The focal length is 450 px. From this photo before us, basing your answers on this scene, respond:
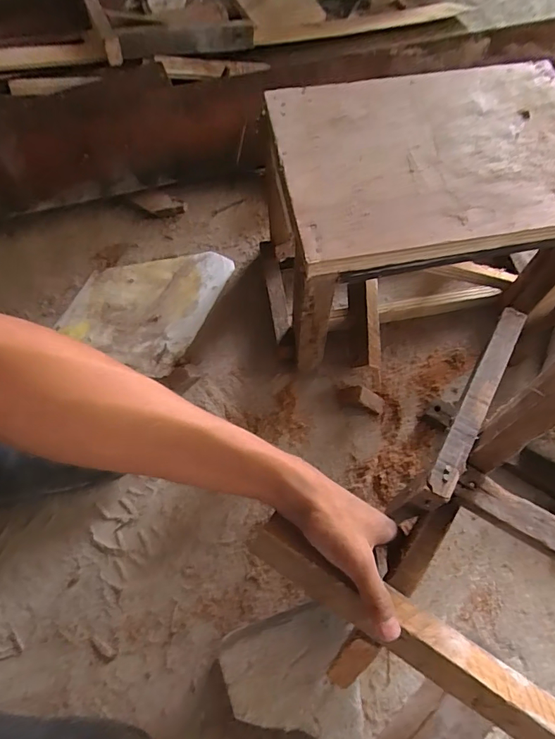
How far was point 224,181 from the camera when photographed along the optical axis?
0.723m

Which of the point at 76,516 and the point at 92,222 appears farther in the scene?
the point at 92,222

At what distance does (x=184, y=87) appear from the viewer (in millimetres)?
694

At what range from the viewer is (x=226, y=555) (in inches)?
19.34

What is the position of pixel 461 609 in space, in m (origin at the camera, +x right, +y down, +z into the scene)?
(0.203, 0.265, 0.465)

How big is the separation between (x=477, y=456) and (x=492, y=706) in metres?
0.182

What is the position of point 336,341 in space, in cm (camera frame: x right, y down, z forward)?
(8.0, -3.6, 60.9)

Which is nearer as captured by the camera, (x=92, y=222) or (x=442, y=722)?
(x=442, y=722)

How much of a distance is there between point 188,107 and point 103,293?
0.304m

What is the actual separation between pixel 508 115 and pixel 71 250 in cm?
57.3

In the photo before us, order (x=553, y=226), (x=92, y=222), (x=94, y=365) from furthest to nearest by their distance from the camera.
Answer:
(x=92, y=222), (x=553, y=226), (x=94, y=365)

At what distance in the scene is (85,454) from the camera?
0.301 meters

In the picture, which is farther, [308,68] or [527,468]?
[308,68]

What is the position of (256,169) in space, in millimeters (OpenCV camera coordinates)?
(-31, -303, 717)

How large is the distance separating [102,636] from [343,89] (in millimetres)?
634

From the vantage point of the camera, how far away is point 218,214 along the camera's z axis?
0.720 m

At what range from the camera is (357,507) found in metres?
0.354

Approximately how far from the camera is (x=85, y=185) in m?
0.664

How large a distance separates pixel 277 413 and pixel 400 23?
77.8 centimetres

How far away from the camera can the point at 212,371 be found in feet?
1.946

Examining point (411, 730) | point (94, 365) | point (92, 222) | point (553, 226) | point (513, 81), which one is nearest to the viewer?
point (94, 365)

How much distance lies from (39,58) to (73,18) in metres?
0.151

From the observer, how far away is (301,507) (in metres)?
0.334
